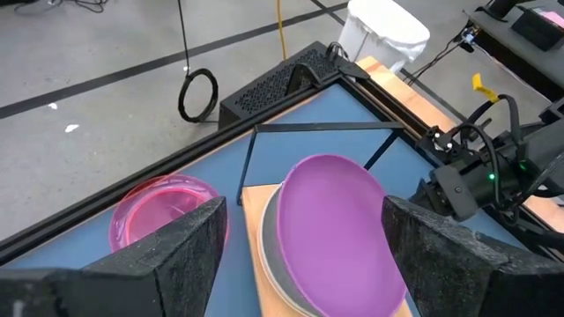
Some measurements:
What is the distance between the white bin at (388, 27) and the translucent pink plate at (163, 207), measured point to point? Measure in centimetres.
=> 139.5 centimetres
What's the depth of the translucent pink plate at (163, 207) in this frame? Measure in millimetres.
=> 421 millimetres
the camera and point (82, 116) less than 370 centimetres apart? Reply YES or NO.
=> YES
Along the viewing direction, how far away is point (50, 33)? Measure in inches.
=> 69.3 inches
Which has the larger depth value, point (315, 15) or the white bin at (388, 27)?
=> Point (315, 15)
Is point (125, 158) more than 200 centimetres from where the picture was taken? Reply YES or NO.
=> NO
